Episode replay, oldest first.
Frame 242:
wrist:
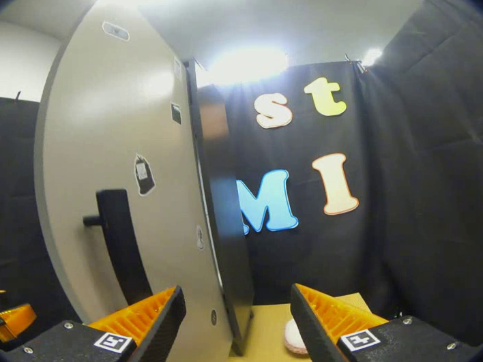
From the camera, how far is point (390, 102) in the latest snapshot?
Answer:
80.6 cm
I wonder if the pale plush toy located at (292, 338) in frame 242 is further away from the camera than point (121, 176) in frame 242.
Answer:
yes
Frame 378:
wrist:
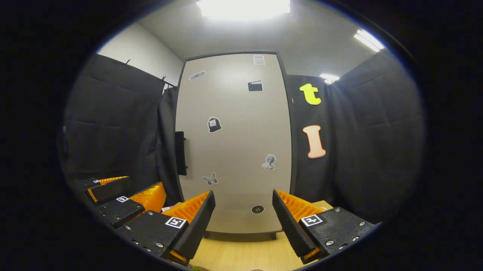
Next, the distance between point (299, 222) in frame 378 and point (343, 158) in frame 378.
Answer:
94.8 cm
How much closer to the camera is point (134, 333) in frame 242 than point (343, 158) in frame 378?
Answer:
59.0 cm
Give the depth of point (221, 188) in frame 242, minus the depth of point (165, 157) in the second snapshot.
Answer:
-25.5 cm
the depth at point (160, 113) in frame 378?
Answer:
77.2 cm
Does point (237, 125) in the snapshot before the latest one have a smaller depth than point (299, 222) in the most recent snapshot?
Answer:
no
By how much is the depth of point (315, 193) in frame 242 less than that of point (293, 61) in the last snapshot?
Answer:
22.7 cm
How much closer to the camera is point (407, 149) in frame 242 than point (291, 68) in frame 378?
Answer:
44.4 cm
